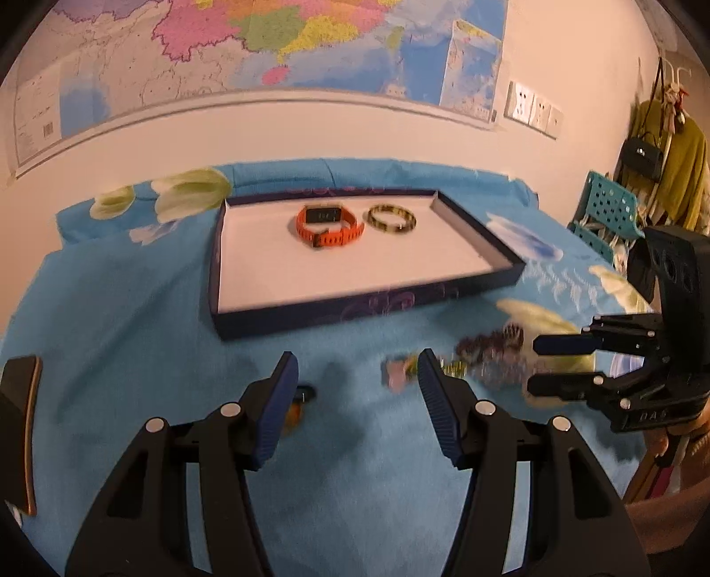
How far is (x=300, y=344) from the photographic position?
7.29 inches

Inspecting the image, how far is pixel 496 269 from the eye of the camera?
0.23 metres

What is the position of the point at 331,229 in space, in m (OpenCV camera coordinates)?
(-0.029, -0.065, 0.305)

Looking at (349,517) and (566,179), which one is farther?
(566,179)

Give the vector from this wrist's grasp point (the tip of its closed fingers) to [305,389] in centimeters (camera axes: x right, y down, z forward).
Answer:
(-3.2, 2.8, 2.6)

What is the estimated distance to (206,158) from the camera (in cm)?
31.8

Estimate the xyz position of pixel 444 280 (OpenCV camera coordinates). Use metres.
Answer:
(0.070, -0.005, 0.213)

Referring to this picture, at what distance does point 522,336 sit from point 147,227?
44.6 centimetres

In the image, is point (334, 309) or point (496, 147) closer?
point (334, 309)

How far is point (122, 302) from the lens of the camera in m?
0.18

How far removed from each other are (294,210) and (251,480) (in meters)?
0.29

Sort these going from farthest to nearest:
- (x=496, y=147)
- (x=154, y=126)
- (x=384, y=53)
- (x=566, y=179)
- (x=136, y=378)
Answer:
(x=566, y=179)
(x=496, y=147)
(x=384, y=53)
(x=154, y=126)
(x=136, y=378)

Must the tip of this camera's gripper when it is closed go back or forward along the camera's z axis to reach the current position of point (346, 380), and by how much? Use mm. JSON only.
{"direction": "forward", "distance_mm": 39}

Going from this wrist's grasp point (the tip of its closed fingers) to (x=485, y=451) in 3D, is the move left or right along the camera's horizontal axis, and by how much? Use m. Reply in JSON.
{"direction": "right", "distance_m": 0.032}

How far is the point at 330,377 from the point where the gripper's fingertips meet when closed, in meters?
0.05

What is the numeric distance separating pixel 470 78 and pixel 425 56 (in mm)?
107

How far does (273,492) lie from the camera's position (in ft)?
0.35

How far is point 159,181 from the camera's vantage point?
297mm

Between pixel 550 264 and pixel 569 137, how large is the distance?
570 millimetres

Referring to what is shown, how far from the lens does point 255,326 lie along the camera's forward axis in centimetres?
17.5

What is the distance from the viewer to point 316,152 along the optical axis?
0.38m

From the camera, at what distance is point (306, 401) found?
152 mm

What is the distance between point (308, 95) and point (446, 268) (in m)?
0.30

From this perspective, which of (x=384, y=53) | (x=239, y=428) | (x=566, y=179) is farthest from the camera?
(x=566, y=179)

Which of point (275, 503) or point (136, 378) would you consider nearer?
point (275, 503)

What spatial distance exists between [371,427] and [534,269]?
29.8cm

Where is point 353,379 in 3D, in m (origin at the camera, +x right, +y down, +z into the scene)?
(-0.002, 0.060, 0.170)
